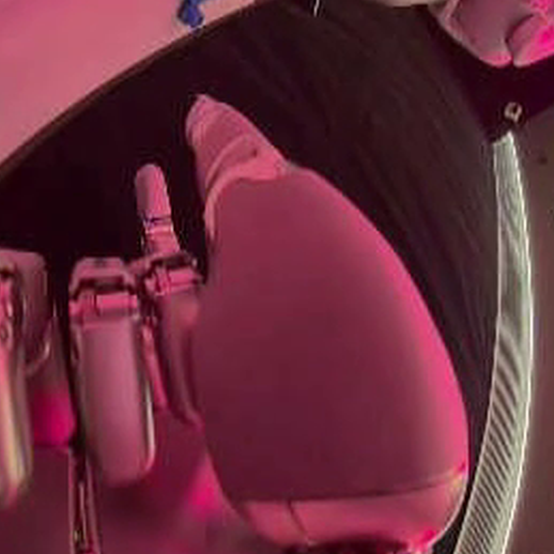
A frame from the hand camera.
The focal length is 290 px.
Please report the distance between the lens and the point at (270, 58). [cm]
83.1 centimeters
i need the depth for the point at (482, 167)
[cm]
169.8 centimeters
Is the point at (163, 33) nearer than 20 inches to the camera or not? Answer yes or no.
Yes
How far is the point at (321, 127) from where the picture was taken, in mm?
916 millimeters
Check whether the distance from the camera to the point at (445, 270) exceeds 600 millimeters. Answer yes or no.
Yes
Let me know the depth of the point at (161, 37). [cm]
22.5 centimeters
